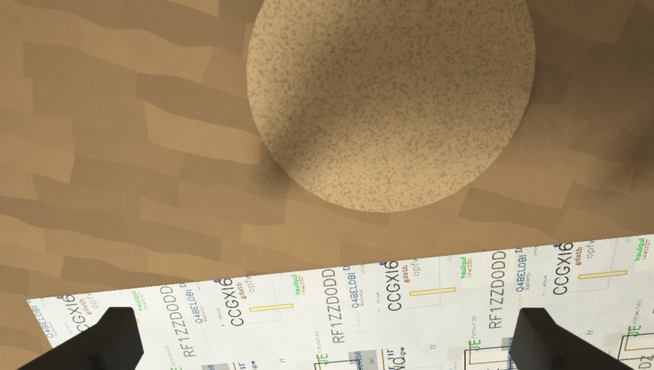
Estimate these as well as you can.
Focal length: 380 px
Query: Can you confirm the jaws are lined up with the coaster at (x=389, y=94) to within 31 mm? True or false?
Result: False
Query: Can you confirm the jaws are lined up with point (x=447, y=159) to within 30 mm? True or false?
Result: False
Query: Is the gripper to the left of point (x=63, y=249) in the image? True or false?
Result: False
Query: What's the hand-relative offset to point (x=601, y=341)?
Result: 114 mm right / 45 mm down / 41 mm forward
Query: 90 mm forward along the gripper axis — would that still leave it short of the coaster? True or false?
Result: False
